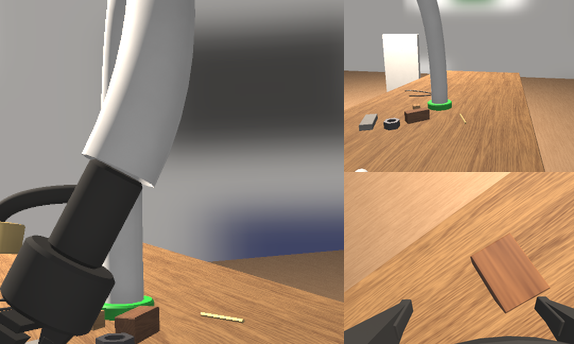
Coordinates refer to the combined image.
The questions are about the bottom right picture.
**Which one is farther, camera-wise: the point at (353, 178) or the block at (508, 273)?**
point at (353, 178)

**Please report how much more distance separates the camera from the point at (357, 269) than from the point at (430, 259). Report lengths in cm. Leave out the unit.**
71.2

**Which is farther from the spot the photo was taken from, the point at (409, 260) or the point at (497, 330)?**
point at (409, 260)

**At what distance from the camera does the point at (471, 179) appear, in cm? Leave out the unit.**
86.1

